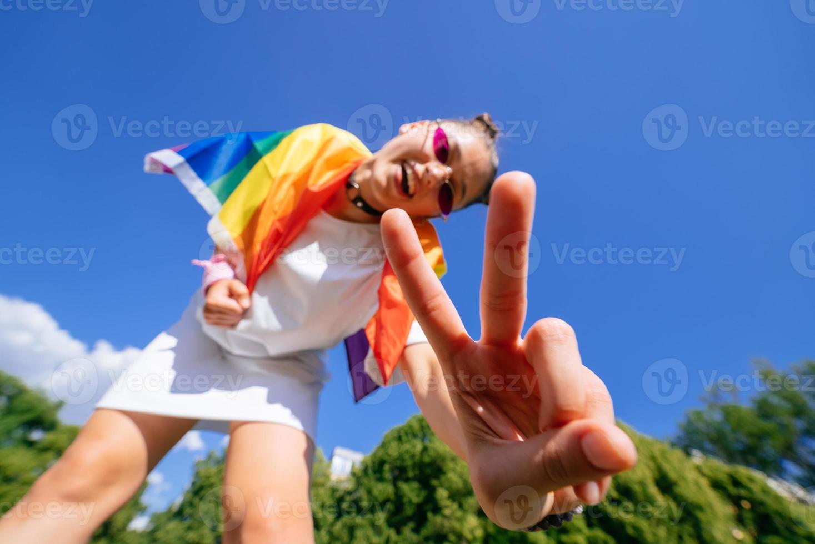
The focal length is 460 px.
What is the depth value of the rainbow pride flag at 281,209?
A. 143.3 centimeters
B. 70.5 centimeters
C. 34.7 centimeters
B
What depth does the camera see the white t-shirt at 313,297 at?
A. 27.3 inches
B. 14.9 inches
A
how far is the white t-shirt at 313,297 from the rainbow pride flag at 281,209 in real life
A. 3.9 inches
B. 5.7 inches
B
